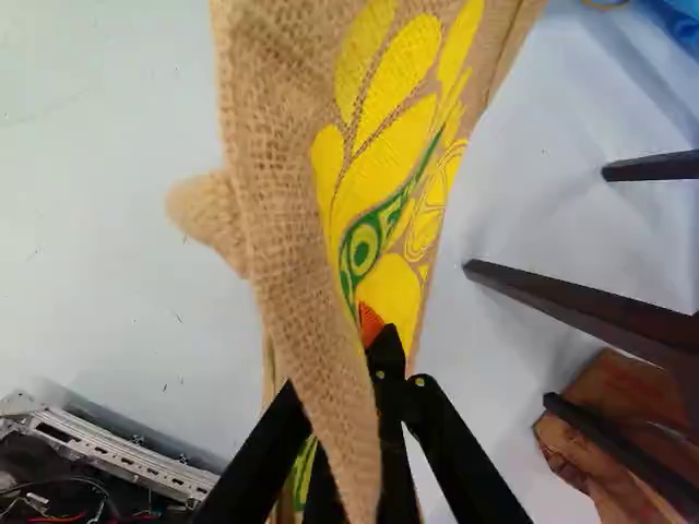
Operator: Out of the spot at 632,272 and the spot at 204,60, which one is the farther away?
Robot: The spot at 632,272.
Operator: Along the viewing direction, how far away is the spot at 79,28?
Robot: 393mm.
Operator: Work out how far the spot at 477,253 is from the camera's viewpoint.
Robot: 561mm.
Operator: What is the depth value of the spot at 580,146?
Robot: 542mm.
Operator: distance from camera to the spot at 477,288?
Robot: 577mm.
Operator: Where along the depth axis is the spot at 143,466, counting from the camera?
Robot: 478mm.
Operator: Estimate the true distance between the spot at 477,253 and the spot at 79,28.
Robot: 819mm.
